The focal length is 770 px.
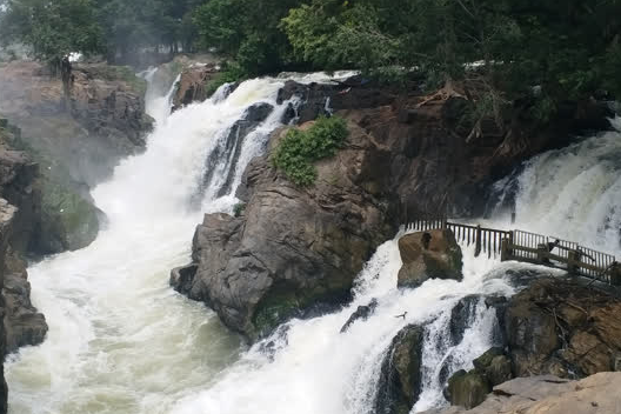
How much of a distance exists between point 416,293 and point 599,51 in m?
9.10

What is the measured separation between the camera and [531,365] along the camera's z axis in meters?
15.6

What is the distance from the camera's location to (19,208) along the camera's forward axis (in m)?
28.1

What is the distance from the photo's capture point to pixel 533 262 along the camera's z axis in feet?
64.1

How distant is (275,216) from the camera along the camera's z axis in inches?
906

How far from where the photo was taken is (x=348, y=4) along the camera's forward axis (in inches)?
1161

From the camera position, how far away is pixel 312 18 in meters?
30.2

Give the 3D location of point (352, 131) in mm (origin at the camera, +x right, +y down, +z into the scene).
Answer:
(1358, -2465, 24937)

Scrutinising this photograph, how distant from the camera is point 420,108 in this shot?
26.8 meters

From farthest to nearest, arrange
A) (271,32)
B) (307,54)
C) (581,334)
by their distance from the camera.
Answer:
(271,32)
(307,54)
(581,334)

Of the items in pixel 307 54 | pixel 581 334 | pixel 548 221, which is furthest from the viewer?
pixel 307 54

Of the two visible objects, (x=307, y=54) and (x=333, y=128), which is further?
(x=307, y=54)

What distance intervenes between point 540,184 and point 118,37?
50.2 meters

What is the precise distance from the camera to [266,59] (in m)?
40.1

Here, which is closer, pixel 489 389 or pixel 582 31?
pixel 489 389

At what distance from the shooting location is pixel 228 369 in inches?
821

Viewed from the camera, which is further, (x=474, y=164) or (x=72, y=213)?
(x=72, y=213)

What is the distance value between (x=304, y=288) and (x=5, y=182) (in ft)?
37.4

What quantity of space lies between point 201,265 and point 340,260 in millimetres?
4913

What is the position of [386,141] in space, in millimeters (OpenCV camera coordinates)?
(2545, -2189, 25728)

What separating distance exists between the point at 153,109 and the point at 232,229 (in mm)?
27712

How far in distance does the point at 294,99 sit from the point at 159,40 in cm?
4046

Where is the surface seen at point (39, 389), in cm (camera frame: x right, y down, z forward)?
(-686, 462, 1995)
